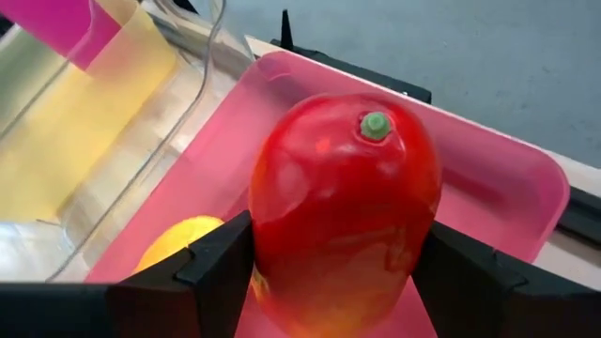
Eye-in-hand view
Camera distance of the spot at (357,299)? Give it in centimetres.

Close to 8.4 centimetres.

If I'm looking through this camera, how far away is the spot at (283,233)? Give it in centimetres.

The depth is 7.7 centimetres.

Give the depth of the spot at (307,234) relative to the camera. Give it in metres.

Somewhere near 0.074 metres.

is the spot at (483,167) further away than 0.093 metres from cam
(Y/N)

Y

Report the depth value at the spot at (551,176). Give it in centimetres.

12.6 centimetres, roughly.

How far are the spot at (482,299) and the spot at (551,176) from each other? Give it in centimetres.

Close to 9.3 centimetres.

